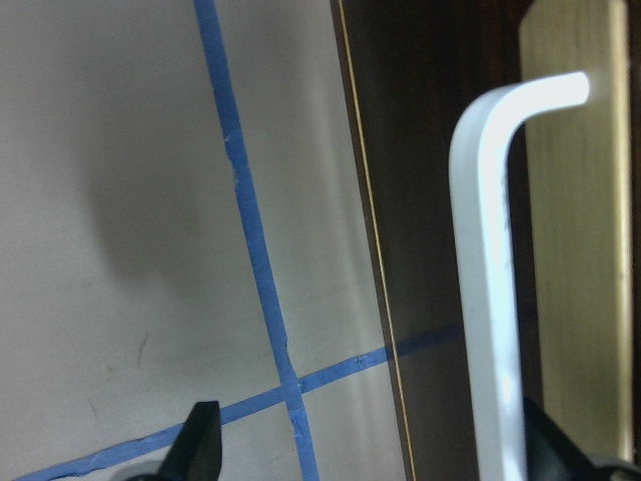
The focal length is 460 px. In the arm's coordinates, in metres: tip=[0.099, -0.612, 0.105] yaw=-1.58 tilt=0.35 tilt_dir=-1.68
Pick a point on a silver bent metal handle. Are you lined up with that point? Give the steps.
Silver bent metal handle: pixel (486, 281)
Going straight down, the gripper lands at: (279, 317)
Offset right in the picture ≈ 0.017 m
Offset up in the picture ≈ 0.052 m
Picture right, in the arm's axes = (cos(yaw), sin(yaw)) = (cos(-1.58), sin(-1.58)) = (-0.009, -1.000)
Picture up, in the arm's axes = (-sin(yaw), cos(yaw)) = (1.000, -0.009)
Move = offset right * picture right + offset up * picture up = 0.017 * (-0.009, -1.000) + 0.052 * (1.000, -0.009) = (0.052, -0.017) m
Target = tip + move = (0.099, -0.612) + (0.052, -0.017) = (0.151, -0.629) m
Length of the move = sqrt(0.052^2 + (-0.017)^2) = 0.055 m
Lined up (within 0.02 m)? 0.055 >= 0.02, so no
